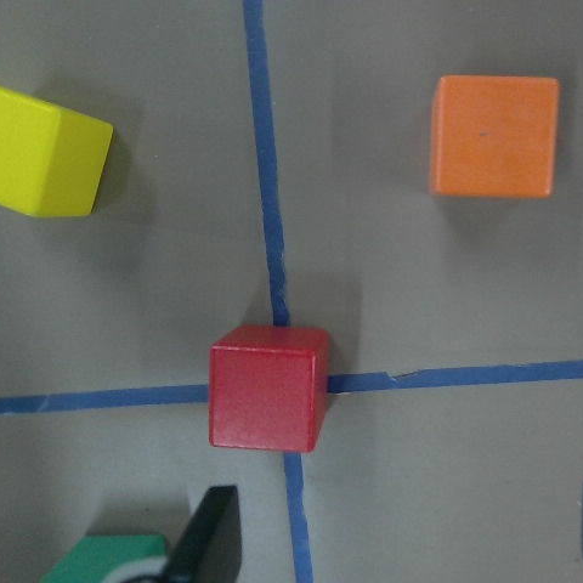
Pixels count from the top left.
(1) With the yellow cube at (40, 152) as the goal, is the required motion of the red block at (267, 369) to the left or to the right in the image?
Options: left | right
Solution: left
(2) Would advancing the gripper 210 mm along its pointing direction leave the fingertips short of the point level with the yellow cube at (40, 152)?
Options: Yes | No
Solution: No
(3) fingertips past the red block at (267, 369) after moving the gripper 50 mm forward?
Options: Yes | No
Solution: No
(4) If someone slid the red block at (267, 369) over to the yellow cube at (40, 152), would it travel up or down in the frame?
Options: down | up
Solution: up
